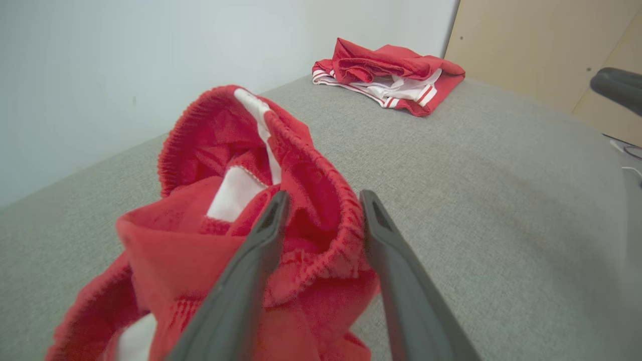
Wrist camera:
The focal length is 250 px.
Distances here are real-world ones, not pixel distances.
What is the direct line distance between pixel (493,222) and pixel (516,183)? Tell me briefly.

I'd say 72 millimetres.

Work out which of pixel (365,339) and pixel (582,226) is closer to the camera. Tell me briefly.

Pixel (365,339) is closest.

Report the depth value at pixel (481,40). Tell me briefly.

It's roughly 926 millimetres from the lens.

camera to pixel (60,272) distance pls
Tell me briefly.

The camera is 159 millimetres from pixel (60,272).

